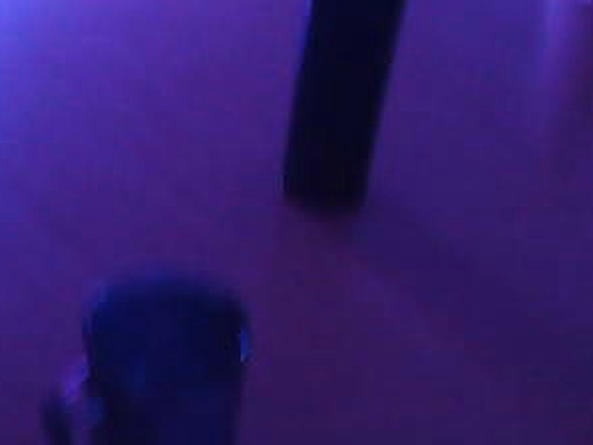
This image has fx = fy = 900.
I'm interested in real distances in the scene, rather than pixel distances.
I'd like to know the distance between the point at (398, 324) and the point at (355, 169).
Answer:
About 13.7 cm
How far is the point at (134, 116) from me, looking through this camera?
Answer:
About 75.9 cm
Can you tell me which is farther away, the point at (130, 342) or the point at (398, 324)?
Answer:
The point at (398, 324)
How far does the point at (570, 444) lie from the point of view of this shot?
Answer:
About 51.4 cm
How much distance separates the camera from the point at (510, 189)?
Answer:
About 72.8 cm
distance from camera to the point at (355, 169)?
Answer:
About 66.9 cm
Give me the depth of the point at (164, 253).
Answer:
About 61.6 cm
